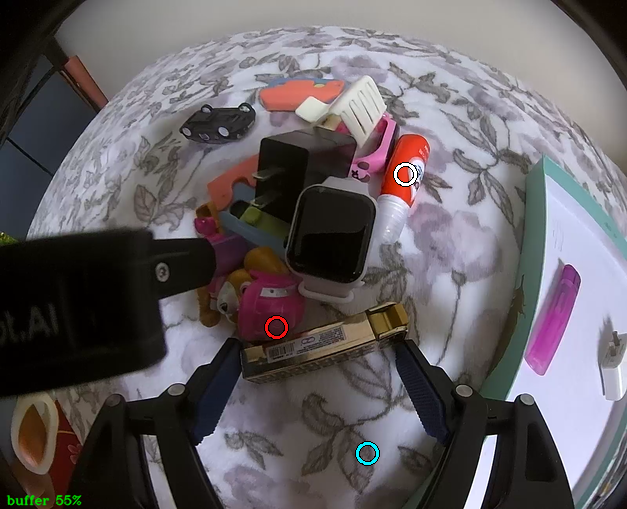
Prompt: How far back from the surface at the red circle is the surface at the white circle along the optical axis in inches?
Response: ~0.8 inches.

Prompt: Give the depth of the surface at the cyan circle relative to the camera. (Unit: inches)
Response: ~4.1 inches.

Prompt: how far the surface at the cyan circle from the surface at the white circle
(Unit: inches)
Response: ~6.1 inches.

